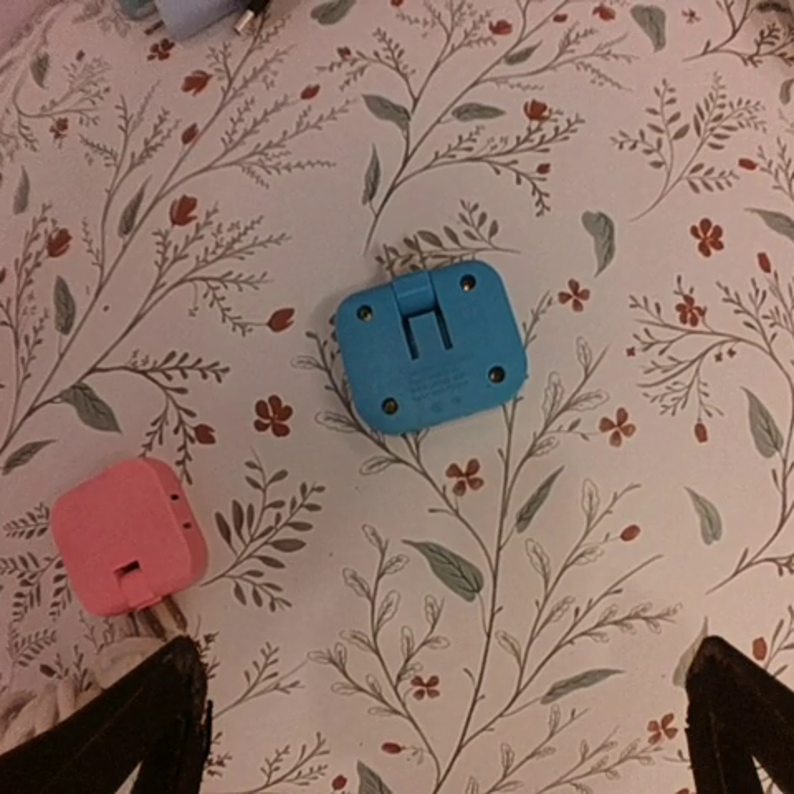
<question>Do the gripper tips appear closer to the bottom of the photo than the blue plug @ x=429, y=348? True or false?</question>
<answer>true</answer>
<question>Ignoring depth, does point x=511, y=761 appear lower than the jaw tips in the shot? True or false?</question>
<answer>true</answer>
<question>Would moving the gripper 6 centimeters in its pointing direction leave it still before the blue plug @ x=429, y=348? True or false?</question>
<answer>true</answer>
